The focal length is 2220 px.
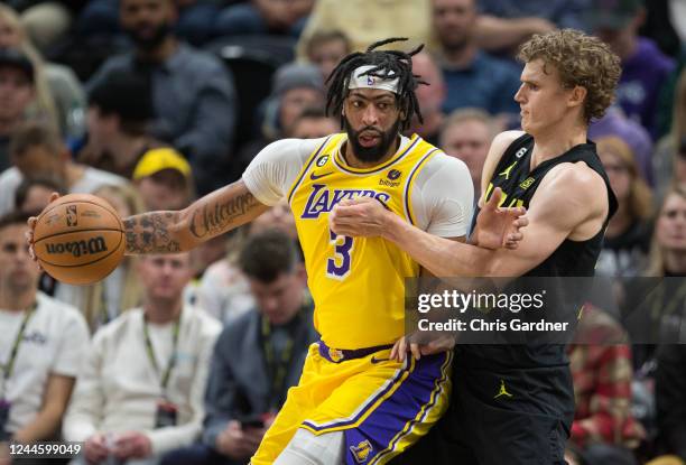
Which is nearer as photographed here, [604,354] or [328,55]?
[604,354]

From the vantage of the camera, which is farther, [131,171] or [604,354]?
[131,171]

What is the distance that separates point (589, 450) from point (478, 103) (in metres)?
6.25

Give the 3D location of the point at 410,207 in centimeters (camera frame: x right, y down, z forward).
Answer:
(31, -11, 1003)

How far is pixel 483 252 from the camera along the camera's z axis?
32.1 ft

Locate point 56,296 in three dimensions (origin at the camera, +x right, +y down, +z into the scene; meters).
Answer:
(-2.05, 0.46, 15.90)

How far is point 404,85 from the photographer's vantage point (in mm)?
10172

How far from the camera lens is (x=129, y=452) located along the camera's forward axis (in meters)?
14.0

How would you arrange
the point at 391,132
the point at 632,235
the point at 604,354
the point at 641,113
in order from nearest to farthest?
the point at 391,132
the point at 604,354
the point at 632,235
the point at 641,113

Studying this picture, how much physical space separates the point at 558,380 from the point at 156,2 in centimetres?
1064

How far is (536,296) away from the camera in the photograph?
10.1m

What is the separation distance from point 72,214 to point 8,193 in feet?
21.7

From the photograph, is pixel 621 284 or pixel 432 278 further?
pixel 621 284

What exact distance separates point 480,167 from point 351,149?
6.24 m

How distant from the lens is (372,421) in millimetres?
9857

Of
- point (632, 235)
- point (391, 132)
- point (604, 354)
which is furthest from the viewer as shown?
point (632, 235)

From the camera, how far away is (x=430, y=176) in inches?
395

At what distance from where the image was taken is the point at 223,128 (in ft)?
63.5

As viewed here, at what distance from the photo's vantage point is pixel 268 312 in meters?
14.1

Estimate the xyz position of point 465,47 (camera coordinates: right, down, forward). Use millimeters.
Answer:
(1070, -1612, 19346)

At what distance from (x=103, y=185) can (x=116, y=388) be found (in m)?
2.17

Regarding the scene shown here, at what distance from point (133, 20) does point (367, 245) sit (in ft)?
34.3

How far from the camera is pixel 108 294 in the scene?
1582cm
